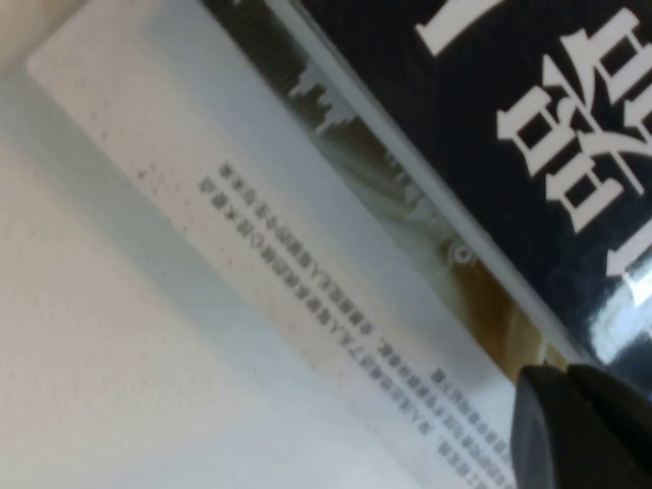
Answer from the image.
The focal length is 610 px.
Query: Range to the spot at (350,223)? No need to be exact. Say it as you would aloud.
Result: One hundred thirty-nine millimetres.
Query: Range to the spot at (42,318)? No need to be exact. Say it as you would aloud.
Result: One hundred forty-four millimetres.
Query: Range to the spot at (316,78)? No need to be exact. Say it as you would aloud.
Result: One hundred twenty-four millimetres.
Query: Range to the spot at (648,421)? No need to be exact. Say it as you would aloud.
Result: Eighty-nine millimetres.
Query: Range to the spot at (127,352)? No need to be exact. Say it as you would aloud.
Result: One hundred forty-nine millimetres.
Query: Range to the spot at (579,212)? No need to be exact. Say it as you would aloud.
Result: One hundred seventeen millimetres.
